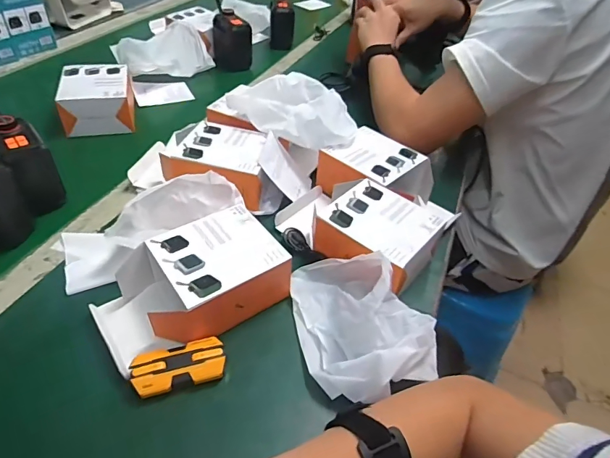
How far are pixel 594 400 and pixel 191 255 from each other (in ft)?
4.439

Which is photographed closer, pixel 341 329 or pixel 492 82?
pixel 341 329

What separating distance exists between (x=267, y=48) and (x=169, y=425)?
908 mm

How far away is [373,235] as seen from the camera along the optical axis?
0.435 metres

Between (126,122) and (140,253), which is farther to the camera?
(126,122)

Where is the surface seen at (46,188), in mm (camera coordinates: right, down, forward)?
(-314, -49, 505)

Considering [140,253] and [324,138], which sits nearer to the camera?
[140,253]

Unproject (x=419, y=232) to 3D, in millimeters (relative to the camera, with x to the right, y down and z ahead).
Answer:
(123, 4, 445)

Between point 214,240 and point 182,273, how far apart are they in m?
0.049

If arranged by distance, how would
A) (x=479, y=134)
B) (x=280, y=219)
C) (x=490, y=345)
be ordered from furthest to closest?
1. (x=490, y=345)
2. (x=479, y=134)
3. (x=280, y=219)

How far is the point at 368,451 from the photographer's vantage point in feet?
0.897

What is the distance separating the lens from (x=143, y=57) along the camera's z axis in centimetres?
76.2

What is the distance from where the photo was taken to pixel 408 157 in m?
0.550

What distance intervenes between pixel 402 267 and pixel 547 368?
120.1cm

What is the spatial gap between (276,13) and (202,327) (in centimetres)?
80.0

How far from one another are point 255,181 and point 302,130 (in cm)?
9.7

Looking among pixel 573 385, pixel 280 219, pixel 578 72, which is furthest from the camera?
pixel 573 385

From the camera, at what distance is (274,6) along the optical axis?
0.958 metres

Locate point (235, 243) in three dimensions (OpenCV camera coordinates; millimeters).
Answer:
(-68, 14, 413)

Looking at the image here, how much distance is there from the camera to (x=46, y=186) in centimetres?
50.5

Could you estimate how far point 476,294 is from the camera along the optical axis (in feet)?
2.901

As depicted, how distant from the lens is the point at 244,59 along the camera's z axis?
0.871 metres

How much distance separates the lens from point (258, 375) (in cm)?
38.9
